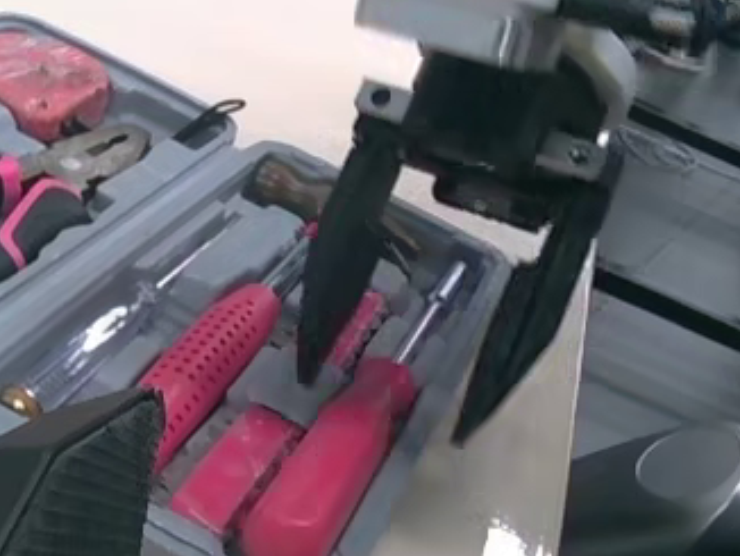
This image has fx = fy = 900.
which nearer pixel 316,280 vs pixel 636,466: pixel 316,280
pixel 414,477 depth (m): 0.282
pixel 12,203 vs the tools @ 207,371 farther: pixel 12,203
3D distance between pixel 12,203 and the tools @ 207,371 (m): 0.098
pixel 362,450 observed depth (m): 0.251
